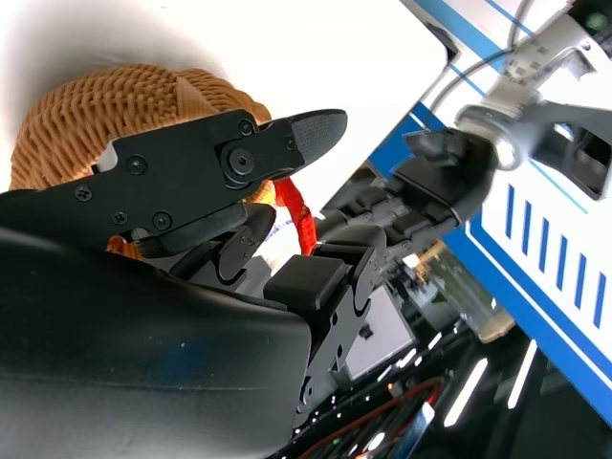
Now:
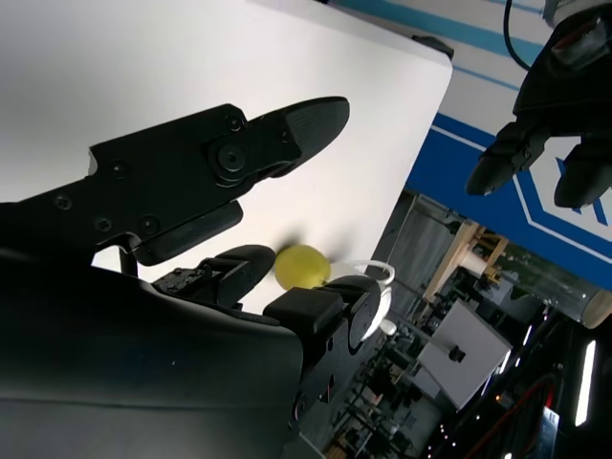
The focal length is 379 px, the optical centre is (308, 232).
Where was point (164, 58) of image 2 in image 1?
out of view
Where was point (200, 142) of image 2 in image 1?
on the gripper
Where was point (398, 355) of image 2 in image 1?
hidden
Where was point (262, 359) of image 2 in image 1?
on the gripper
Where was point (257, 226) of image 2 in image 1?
hidden
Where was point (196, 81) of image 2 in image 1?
out of view
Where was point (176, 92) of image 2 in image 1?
out of view
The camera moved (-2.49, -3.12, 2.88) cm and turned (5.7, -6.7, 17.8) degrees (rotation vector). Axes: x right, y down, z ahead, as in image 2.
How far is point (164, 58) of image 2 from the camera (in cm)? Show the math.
Same point in image 1: out of view, so can't triangulate
Depth by eye ≈ 20.7 cm
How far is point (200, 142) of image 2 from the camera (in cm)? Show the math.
Same point in image 1: it moves with the camera, so can't triangulate
Depth by eye ≈ 8.2 cm
